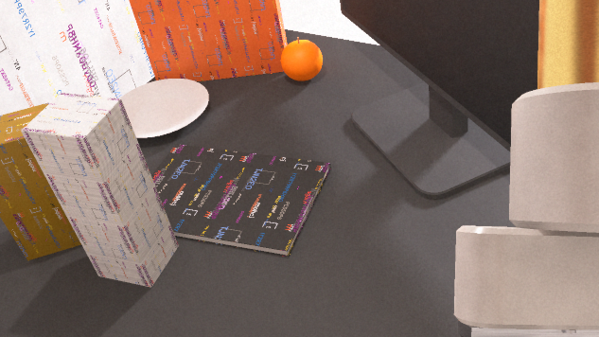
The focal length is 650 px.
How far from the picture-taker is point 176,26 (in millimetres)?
1016

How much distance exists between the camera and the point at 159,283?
0.751 metres

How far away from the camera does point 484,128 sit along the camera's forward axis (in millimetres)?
753

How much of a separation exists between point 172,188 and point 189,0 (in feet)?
1.006

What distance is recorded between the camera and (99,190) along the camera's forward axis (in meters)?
0.656

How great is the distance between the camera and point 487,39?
681mm

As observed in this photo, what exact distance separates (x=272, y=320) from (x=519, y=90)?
352mm

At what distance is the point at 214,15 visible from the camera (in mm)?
1004

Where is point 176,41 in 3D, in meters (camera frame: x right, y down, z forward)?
(-0.193, -0.200, 1.033)

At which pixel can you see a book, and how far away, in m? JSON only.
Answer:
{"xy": [238, 197], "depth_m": 0.830}

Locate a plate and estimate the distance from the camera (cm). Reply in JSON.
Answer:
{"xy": [164, 106], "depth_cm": 103.1}

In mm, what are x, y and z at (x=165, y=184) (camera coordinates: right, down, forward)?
(-179, 21, 872)

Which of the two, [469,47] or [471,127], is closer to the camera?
[469,47]

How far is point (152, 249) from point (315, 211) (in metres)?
0.201

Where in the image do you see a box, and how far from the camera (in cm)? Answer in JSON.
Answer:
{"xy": [103, 186], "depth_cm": 64.8}

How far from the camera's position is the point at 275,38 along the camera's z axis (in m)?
1.027

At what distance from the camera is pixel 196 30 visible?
1.021 metres

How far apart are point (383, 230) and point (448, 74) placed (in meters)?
0.206
